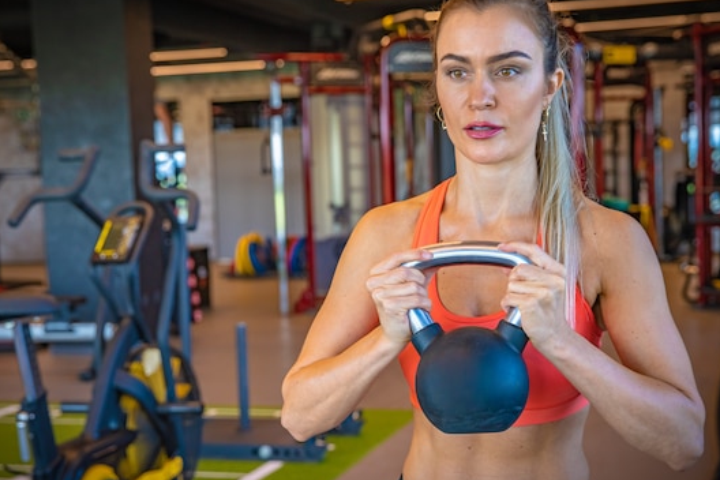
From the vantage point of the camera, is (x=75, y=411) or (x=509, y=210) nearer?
(x=509, y=210)

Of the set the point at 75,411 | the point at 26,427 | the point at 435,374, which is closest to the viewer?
the point at 435,374

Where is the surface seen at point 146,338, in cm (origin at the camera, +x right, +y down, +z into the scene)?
(-75, 35, 351)

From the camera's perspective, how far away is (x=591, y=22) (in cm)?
1321

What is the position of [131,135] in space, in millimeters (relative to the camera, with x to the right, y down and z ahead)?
(-1704, -778, 7465)

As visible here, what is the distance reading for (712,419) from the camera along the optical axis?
4993 millimetres

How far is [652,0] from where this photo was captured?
1178cm

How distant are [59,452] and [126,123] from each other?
15.7 ft

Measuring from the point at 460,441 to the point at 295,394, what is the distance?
0.25m

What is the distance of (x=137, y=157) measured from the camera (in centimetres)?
752

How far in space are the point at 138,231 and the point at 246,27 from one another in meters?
9.77

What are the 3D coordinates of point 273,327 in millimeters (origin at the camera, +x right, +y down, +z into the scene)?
(-732, 744, 8450)

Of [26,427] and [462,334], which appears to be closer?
[462,334]

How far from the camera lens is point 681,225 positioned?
1342 cm

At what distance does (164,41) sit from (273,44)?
4.71ft

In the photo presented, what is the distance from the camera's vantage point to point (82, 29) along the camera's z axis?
7497mm

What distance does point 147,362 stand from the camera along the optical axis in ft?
11.3

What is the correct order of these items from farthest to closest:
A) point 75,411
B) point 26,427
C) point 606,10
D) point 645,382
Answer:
point 606,10
point 75,411
point 26,427
point 645,382

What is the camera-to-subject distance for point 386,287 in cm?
119

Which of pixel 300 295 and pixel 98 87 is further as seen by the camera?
pixel 300 295

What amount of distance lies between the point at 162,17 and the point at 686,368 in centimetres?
1008

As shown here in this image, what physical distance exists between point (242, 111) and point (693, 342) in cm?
1078

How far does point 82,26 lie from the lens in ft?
24.6
